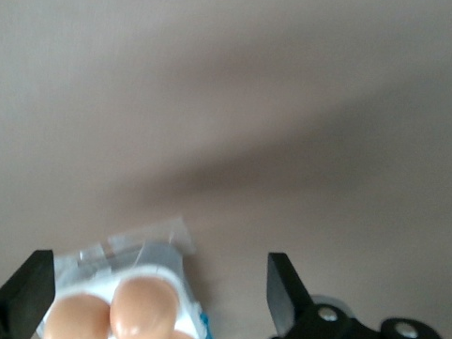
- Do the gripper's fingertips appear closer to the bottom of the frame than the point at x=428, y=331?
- No.
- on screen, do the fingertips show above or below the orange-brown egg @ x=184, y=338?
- Above.
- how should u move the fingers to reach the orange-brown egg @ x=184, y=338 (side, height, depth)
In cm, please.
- 0.9 cm to the right, then 8.3 cm down, then 5.9 cm forward.
